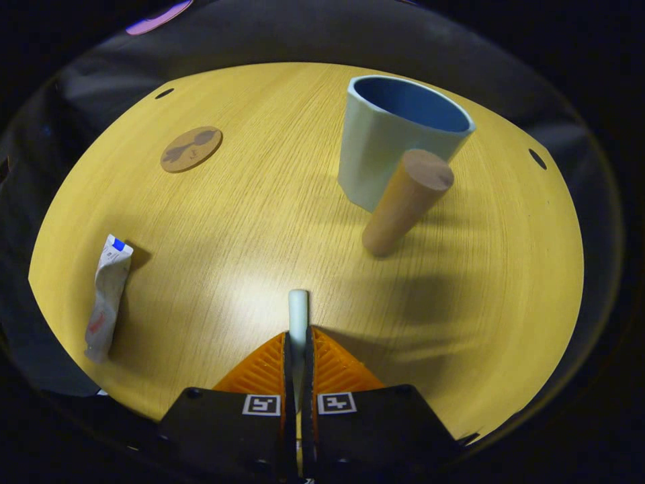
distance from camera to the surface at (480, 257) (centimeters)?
17
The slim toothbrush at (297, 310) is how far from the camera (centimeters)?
14
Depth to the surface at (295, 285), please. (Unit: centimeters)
16
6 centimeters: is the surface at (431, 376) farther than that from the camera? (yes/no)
yes
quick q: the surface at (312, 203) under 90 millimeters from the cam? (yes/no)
no
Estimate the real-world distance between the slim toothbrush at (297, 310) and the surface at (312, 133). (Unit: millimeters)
205
